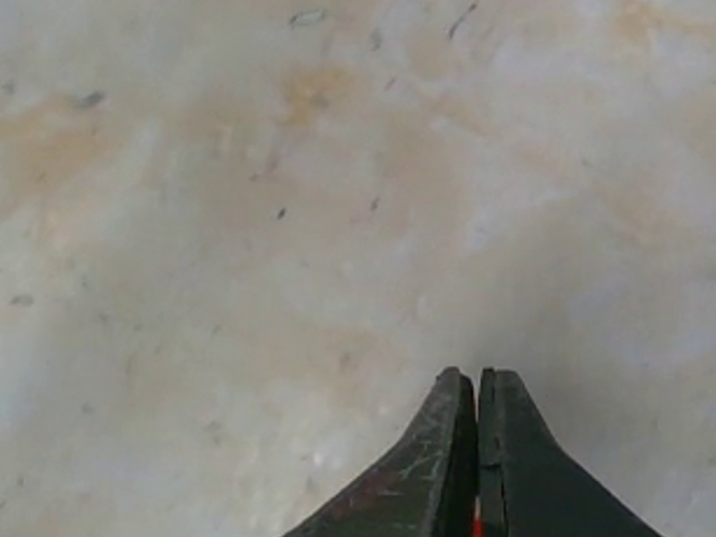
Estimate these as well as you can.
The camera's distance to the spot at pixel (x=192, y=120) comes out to 7 inches.
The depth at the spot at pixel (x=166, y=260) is 7 inches.
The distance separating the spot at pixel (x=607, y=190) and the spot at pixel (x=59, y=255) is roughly 4 inches.
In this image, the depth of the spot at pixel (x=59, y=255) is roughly 7 inches.
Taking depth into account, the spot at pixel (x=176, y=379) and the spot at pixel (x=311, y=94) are 2 inches apart.
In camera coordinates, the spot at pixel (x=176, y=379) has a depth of 7 inches.
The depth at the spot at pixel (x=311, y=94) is 7 inches.
